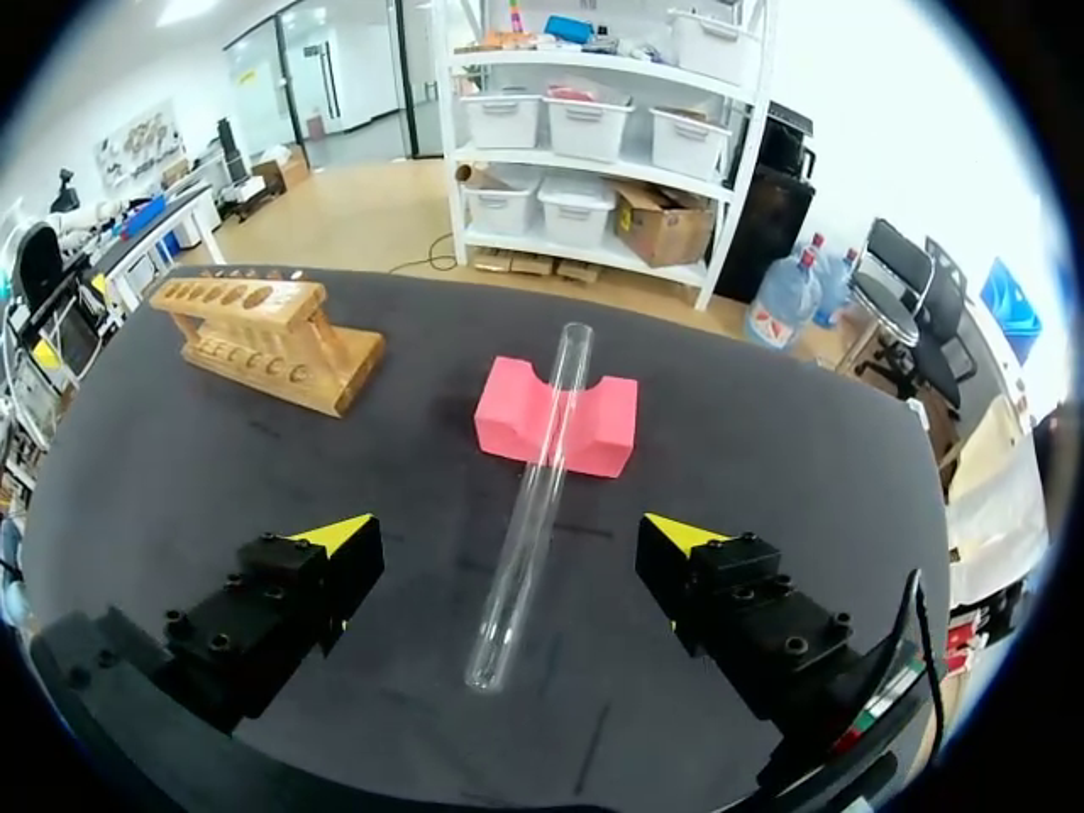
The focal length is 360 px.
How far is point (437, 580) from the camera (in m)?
0.161
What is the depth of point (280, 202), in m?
2.545
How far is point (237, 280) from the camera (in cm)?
18.3
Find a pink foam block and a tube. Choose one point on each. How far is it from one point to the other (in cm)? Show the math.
Pink foam block: pixel (514, 407), depth ≈ 18.0 cm
Tube: pixel (529, 534), depth ≈ 17.7 cm
Offset across the image ≈ 6.7 cm
Depth offset = 18.0 − 17.7 = 0.3 cm
Straight-line distance = √(offset across the image² + depth offset²) = √(6.7² + 0.3²) = 6.7 cm
